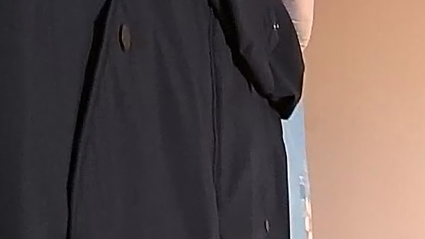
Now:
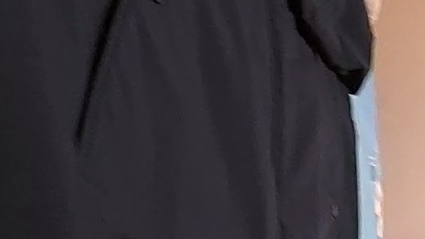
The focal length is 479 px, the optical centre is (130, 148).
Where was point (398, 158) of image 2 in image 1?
[328, 177]
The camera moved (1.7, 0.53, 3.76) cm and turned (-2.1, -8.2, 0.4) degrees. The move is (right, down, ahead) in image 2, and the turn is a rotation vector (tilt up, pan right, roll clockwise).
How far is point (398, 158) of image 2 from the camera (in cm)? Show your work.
Match in image 1: (328, 177)
Lens distortion: too large to triangulate
Depth by eye ≈ 114.8 cm
